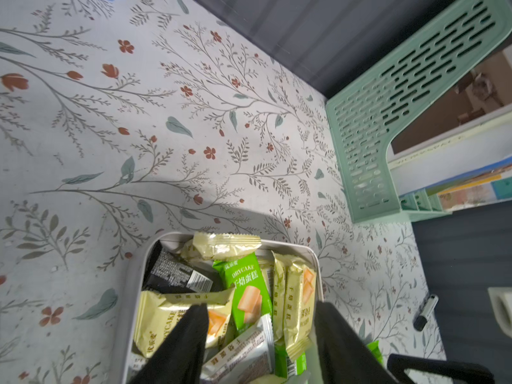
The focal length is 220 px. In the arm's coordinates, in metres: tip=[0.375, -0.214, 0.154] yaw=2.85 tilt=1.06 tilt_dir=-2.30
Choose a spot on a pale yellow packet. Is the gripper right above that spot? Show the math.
Pale yellow packet: at (164, 316)
Where the gripper would land: (181, 308)
Offset right in the image ≈ -0.010 m
Offset up in the image ≈ -0.005 m
Image right, in the arm's axes = (cos(yaw), sin(yaw)) = (cos(2.85), sin(2.85)) = (-0.958, 0.287)
Image up, in the arm's axes = (-sin(yaw), cos(yaw)) = (-0.287, -0.958)
Move = offset right × image right + offset up × image up = -0.010 × (-0.958, 0.287) + (-0.005) × (-0.287, -0.958) = (0.011, 0.002) m
Target = tip + move = (0.375, -0.214) + (0.011, 0.002) = (0.386, -0.212) m
Length of the move = √(0.011² + 0.002²) = 0.011 m
Lined up (within 0.02 m)? 0.011 < 0.02, so yes
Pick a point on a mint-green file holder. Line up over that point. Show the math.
Mint-green file holder: at (364, 133)
Where the gripper would land: (181, 308)
Offset right in the image ≈ 0.297 m
Offset up in the image ≈ 0.278 m
Image right, in the arm's axes = (cos(yaw), sin(yaw)) = (cos(2.85), sin(2.85)) = (-0.958, 0.287)
Image up, in the arm's axes = (-sin(yaw), cos(yaw)) = (-0.287, -0.958)
Move = offset right × image right + offset up × image up = 0.297 × (-0.958, 0.287) + 0.278 × (-0.287, -0.958) = (-0.364, -0.181) m
Target = tip + move = (0.375, -0.214) + (-0.364, -0.181) = (0.011, -0.395) m
Length of the move = √((-0.364)² + (-0.181)²) = 0.407 m
Lined up before the move (within 0.02 m)? 0.407 ≥ 0.02, so no
